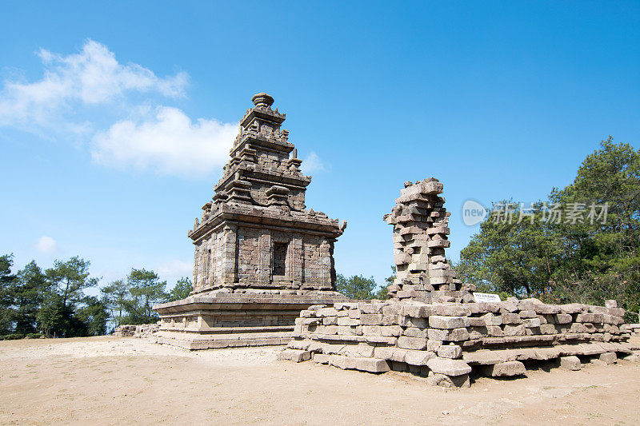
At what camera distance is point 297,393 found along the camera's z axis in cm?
659

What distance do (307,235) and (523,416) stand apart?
13626 mm

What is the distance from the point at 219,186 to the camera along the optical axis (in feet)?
67.8

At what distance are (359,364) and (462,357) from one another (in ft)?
7.29

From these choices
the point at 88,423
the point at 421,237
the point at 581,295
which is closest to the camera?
the point at 88,423

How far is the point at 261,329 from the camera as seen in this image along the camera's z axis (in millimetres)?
14672

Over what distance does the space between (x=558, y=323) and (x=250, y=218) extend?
1147cm

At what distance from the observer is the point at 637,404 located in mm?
5969

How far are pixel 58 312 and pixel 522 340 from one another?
3723 centimetres

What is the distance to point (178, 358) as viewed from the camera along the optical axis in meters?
11.0

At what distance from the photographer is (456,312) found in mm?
7492

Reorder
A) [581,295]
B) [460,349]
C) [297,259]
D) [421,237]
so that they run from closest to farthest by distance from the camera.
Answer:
1. [460,349]
2. [421,237]
3. [297,259]
4. [581,295]

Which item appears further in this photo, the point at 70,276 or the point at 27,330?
the point at 70,276

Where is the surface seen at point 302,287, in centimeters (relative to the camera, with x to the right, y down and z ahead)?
(-79, 326, 1738)

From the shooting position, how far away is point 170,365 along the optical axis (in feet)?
32.3

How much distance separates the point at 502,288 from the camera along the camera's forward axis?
107 feet

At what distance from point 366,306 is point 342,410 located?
3.94 metres

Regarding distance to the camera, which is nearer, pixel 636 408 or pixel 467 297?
pixel 636 408

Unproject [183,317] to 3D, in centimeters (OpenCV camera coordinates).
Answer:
(-544, 418, 1581)

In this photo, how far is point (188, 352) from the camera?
12.5 m

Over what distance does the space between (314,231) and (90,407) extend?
13.0m

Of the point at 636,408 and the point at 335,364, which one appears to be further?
the point at 335,364

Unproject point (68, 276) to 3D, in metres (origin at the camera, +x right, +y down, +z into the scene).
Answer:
(-26.32, 6.69, 41.44)
